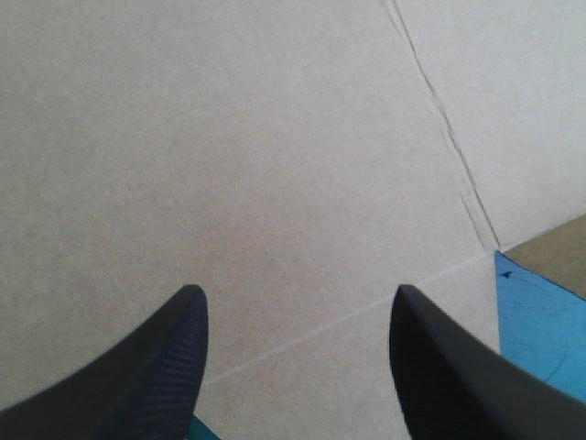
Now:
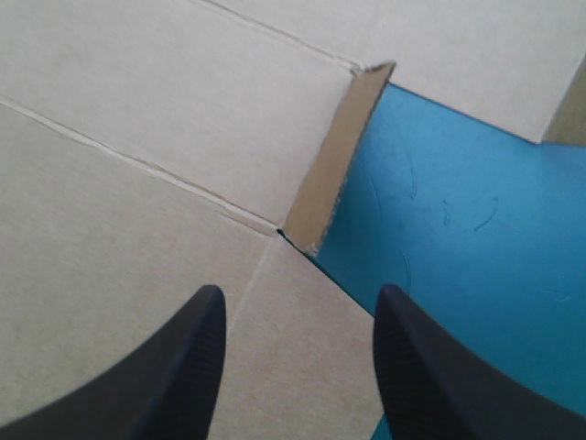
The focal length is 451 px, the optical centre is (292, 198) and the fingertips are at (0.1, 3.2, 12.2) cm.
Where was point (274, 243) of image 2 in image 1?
[483, 259]
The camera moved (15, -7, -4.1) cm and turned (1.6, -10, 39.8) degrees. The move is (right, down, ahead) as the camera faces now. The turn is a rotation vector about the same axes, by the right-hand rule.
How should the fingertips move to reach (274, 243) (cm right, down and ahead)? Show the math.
Match in image 1: (483, 259)
Lens distortion: small
With the camera's turn undone = (483, 259) rotated by (-1.6, 10, -39.8) degrees = (577, 99)
Parallax in x = 577 - 274 = 303 px
Pixels from centre = 577 - 292 = 285 px
Depth = (focal length · move right - pixels from centre · move ahead) / parallax = (451 · 15 - 285 · (-4.1)) / 303 = (6765 - (-1168.5)) / 303 = 7933.5 / 303 = 26.2 cm
Right of the camera = (x - centre x) · depth / focal length = (274 - 292) · 26.2 / 451 = -1.0 cm
Down from the camera = (y - centre y) · depth / focal length = (243 - 198) · 26.2 / 451 = 2.6 cm
Offset = (right, down, depth) - fingertips = (-1.0, 2.6, 26.2) - (0.1, 3.2, 12.2) = (-1.1, -0.6, 14.0) cm
Is that point where the fingertips would close? no
